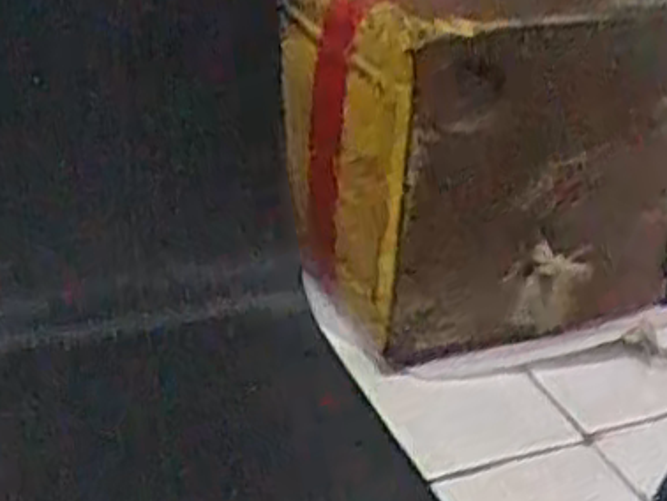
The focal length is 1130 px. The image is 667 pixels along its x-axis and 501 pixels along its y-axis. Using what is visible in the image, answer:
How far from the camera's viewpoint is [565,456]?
690mm

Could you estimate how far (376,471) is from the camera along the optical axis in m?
0.638

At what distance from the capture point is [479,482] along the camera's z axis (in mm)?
661

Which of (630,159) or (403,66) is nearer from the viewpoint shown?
(403,66)

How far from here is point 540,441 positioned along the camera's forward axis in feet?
2.315

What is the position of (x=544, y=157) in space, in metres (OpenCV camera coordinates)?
(0.134, -0.059, 0.715)

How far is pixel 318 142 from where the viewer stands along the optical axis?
0.795 meters

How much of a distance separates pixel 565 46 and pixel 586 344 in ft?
0.730

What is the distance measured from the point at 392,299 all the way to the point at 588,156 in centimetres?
15.8

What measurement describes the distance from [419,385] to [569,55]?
0.232 metres

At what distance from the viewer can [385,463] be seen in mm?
643

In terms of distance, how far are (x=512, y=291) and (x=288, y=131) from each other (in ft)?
0.626

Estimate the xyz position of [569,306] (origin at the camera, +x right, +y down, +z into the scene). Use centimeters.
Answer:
(16.3, 3.8, 77.2)

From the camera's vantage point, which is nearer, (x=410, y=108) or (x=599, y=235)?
(x=410, y=108)

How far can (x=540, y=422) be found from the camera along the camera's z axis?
72.5cm

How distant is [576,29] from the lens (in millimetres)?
679

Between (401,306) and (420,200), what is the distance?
0.081 metres

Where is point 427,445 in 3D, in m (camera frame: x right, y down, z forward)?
(0.058, 0.120, 0.687)

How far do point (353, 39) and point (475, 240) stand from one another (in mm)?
150

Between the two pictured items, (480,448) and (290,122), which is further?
(290,122)

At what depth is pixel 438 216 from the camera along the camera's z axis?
0.710 meters
